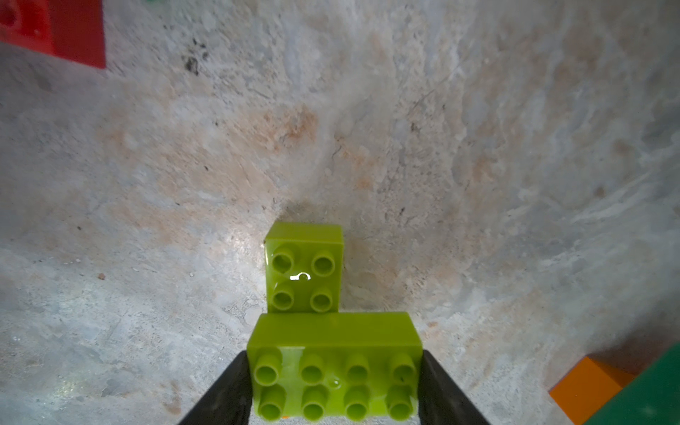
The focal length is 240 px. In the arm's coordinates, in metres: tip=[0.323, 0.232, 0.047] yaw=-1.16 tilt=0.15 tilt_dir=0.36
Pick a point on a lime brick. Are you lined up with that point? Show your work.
Lime brick: at (333, 383)
Spot straight below the gripper: (332, 359)
Gap right in the picture ~ 0.000 m
Gap up in the picture ~ -0.002 m
Picture right, in the arm's axes = (cos(yaw), sin(yaw)) = (cos(-1.16), sin(-1.16)) = (0.399, -0.917)
Picture up, in the arm's axes = (-sin(yaw), cos(yaw)) = (0.917, 0.399)
Move = gap right * picture right + gap up * picture up = 0.000 * (0.399, -0.917) + (-0.002) * (0.917, 0.399) = (-0.002, -0.001) m
Target = tip + move = (0.323, 0.232) + (-0.002, -0.001) = (0.321, 0.231) m
Length of the move = sqrt((-0.002)**2 + (-0.001)**2) = 0.002 m
Lined up (within 0.02 m)? 0.002 < 0.02, so yes
